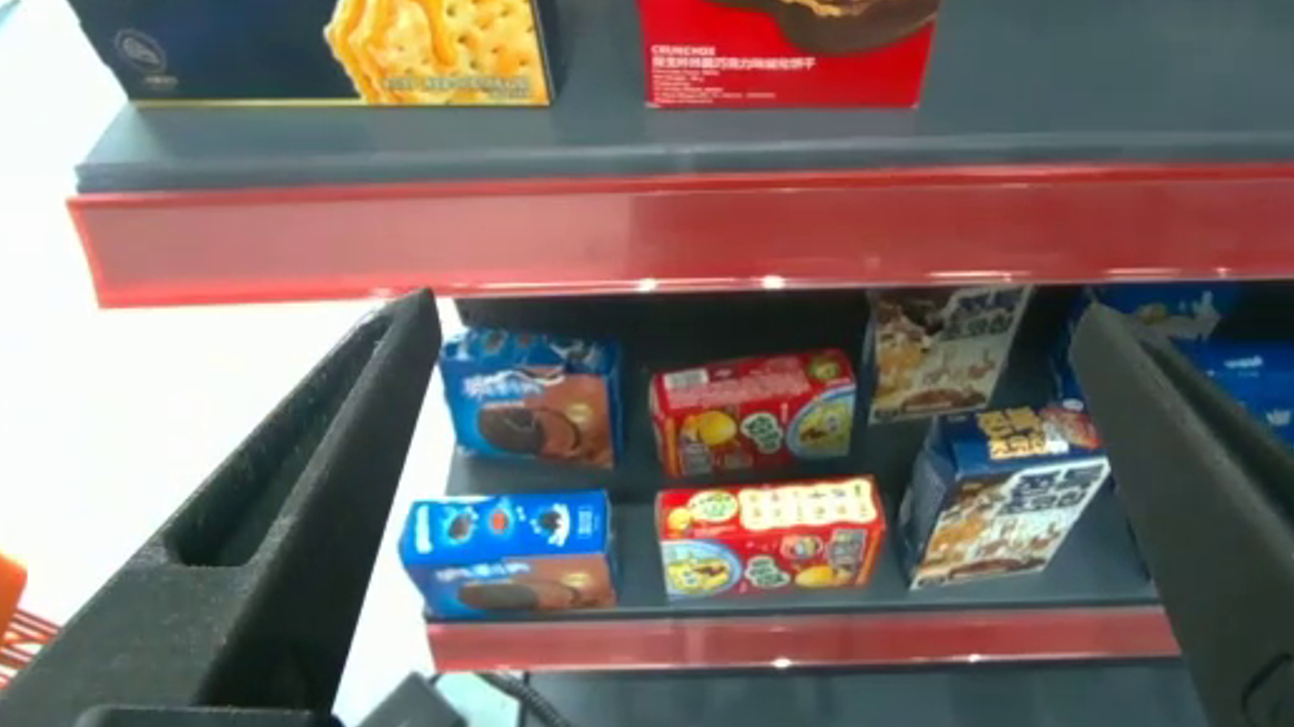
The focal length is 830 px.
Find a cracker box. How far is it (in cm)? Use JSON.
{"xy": [292, 8], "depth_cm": 26.7}
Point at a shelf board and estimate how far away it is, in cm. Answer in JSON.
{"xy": [1209, 88], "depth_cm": 29.6}
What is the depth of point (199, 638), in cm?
6.9
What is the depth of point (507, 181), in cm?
27.5
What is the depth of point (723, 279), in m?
0.29
